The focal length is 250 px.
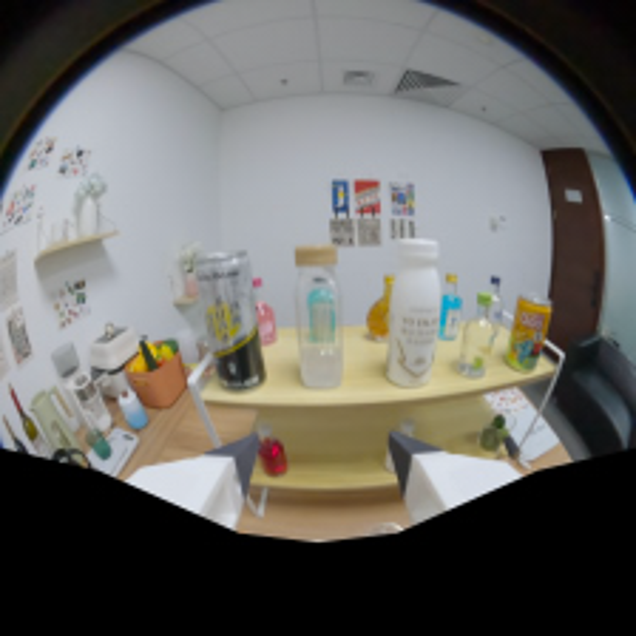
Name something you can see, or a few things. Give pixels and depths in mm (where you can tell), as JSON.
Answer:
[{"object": "dark can", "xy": [231, 322], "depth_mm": 224}, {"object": "clear bottle", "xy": [319, 316]}, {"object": "pale yellow shelf", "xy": [427, 393], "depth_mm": 232}, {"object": "white opaque bottle", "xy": [413, 316], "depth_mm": 218}]

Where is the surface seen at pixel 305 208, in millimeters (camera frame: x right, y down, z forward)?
(-104, -894, 1857)

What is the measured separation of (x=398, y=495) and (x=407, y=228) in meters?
1.935

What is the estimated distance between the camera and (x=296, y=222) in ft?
6.233

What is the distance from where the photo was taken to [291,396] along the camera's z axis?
245mm

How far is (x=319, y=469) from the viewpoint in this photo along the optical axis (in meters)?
0.329

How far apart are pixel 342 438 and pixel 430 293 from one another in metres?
0.297

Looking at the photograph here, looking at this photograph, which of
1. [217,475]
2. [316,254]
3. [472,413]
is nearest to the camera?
[217,475]

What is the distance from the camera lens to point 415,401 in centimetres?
23.0

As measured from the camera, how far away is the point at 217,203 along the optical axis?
5.903 ft

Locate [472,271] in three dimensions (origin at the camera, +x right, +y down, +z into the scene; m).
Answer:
(1.430, -0.450, 1.945)

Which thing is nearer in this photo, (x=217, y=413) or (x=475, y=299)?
(x=217, y=413)

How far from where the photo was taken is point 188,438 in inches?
22.10

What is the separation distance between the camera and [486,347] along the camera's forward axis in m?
0.226

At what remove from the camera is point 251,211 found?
6.154ft

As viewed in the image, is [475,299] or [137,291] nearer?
[137,291]

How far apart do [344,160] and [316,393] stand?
200.4 cm

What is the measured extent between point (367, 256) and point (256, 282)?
1770 mm
